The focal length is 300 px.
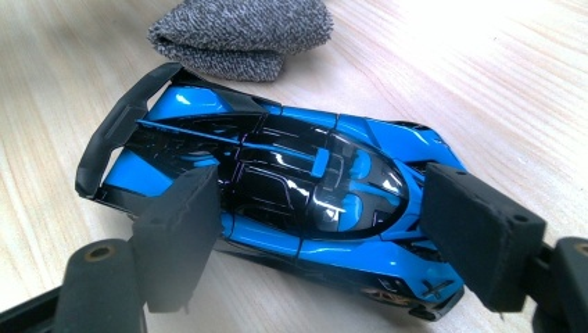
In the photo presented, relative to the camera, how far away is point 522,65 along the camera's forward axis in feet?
0.548

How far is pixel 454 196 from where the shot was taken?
7.4cm

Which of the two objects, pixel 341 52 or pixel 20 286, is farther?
pixel 341 52

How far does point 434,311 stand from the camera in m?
0.096

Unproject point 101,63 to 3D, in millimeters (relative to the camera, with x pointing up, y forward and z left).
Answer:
(66, 191, 122)

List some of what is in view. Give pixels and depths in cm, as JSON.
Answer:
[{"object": "cloth", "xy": [239, 35], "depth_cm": 14.6}, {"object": "car", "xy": [291, 188], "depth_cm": 10.0}]

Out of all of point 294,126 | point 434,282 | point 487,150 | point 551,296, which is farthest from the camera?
point 487,150

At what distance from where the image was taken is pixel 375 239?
0.326 ft

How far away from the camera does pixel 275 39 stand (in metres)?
0.148

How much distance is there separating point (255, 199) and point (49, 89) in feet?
0.551

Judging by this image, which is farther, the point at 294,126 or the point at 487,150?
the point at 487,150

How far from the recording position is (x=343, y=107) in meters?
0.159

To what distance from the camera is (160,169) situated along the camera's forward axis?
0.113 meters

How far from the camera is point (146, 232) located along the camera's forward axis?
0.061 meters

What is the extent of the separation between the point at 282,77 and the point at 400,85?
6.6 cm

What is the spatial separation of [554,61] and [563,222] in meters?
0.100

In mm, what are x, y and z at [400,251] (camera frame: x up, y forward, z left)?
(-28, 97, -34)

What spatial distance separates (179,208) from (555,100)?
0.611 feet
